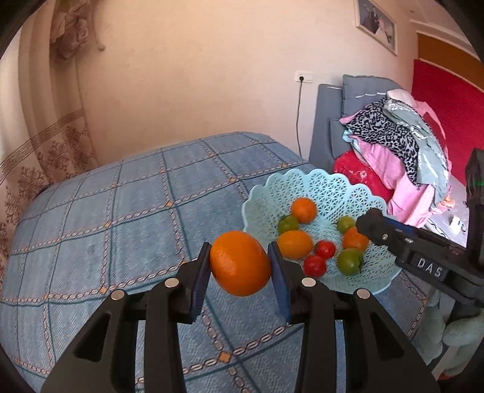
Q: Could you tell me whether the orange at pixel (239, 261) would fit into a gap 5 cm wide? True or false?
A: True.
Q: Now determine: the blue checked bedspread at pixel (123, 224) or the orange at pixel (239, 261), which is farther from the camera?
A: The blue checked bedspread.
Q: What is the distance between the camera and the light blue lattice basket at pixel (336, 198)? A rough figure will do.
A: Approx. 0.27 m.
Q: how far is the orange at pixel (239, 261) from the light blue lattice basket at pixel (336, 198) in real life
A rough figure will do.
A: Approx. 0.24 m.
